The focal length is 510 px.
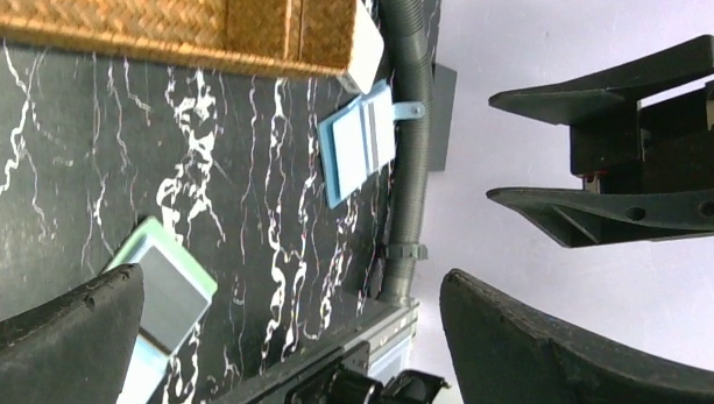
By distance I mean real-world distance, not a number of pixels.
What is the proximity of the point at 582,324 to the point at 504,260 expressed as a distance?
0.14 metres

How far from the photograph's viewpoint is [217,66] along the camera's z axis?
1.219ft

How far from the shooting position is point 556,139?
779mm

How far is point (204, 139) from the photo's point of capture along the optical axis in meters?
0.40

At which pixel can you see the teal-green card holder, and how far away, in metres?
(162, 292), 0.361 metres

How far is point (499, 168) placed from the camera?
0.82 meters

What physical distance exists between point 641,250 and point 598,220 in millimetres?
470

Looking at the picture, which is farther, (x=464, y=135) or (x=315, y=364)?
(x=464, y=135)

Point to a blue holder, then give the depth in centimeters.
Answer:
(360, 148), 60.5 centimeters

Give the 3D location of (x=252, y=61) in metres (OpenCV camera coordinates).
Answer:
(-0.072, -0.096, 0.340)

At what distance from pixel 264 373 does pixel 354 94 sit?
33.1 centimetres

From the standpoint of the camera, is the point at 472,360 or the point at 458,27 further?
the point at 458,27

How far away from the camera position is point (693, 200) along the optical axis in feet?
0.97

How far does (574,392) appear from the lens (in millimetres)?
81

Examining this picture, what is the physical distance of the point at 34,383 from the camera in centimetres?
8.1

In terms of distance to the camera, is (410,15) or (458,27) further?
(458,27)

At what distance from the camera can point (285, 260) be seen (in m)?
0.53

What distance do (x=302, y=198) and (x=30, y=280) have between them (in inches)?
11.52

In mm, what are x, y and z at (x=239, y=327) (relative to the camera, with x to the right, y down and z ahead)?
(-114, 122, 475)
